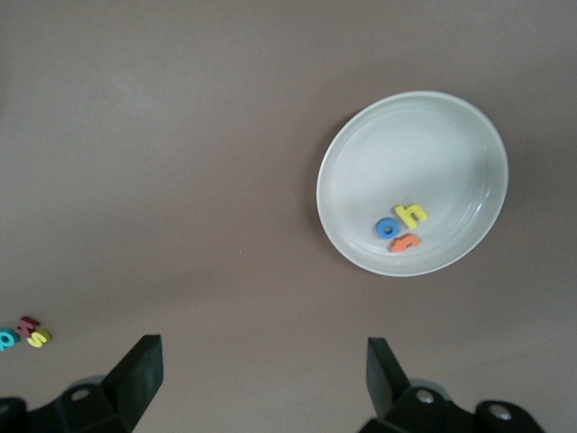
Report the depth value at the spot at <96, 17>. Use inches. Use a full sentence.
The z-distance from the camera to the spot at <96, 17> is 13.4 in.
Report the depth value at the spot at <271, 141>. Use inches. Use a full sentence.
The z-distance from the camera to the spot at <271, 141> is 14.8 in.
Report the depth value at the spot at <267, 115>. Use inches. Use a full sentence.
The z-distance from the camera to the spot at <267, 115> is 14.4 in.
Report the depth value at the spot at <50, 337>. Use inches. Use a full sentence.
The z-distance from the camera to the spot at <50, 337> is 18.5 in.
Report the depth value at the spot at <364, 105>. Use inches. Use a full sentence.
The z-distance from the camera to the spot at <364, 105> is 14.2 in.
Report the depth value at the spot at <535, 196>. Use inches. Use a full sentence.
The z-distance from the camera to the spot at <535, 196> is 15.2 in.
